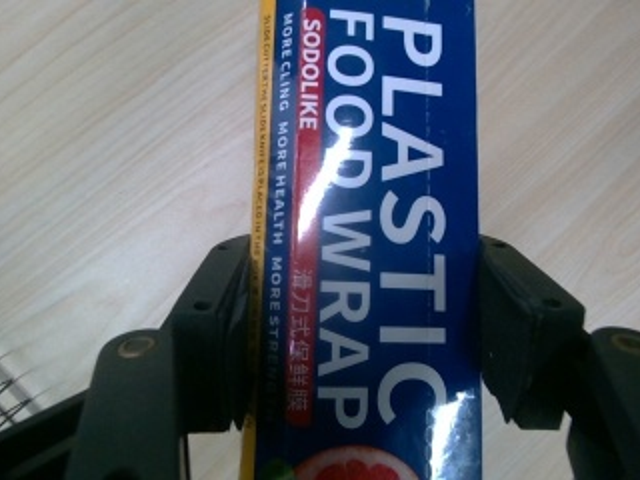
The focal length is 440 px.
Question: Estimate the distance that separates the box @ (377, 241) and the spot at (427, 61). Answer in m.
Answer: 0.041 metres.

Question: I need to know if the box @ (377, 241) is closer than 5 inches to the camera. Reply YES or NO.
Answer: YES.

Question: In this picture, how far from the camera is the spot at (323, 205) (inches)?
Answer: 3.2 inches.

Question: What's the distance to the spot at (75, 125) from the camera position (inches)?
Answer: 8.7 inches.

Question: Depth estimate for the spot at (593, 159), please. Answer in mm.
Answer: 252 millimetres.

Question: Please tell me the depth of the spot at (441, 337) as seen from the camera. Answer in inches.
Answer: 3.2 inches.

